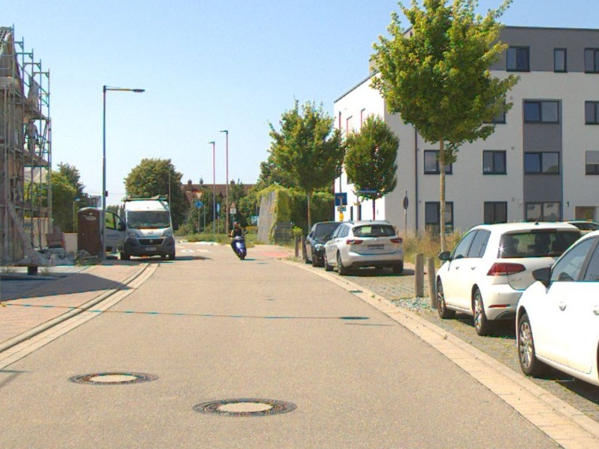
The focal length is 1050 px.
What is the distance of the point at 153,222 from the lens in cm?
4505

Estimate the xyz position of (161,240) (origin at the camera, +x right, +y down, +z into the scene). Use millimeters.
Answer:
(-5621, 617, 43152)

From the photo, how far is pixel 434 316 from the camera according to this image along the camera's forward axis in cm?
1696

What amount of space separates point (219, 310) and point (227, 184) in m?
60.9

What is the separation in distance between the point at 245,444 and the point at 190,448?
1.25 ft

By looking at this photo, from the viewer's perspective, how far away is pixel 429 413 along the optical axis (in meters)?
8.44

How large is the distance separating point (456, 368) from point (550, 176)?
169 feet

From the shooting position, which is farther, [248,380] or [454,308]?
[454,308]

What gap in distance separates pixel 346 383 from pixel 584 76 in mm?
54662

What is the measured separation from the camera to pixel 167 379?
10190mm

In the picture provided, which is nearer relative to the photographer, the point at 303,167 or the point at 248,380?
the point at 248,380

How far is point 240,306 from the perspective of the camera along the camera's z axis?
19.3 meters

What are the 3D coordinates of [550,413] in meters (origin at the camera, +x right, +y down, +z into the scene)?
(2.07, 1.49, 8.53)

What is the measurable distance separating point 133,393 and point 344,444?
2801mm

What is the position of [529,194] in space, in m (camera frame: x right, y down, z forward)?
(13.48, -1.69, 60.62)

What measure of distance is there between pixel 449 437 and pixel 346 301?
13.3 meters

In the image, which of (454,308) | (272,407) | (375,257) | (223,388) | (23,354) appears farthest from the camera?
(375,257)

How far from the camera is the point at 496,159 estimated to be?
199ft

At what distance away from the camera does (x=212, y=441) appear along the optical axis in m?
7.41

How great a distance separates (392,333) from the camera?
14532 mm

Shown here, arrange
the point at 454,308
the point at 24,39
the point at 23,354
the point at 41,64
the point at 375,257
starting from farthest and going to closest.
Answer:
the point at 41,64, the point at 24,39, the point at 375,257, the point at 454,308, the point at 23,354

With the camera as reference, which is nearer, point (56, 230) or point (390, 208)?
point (56, 230)

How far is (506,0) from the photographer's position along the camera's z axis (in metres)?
18.6
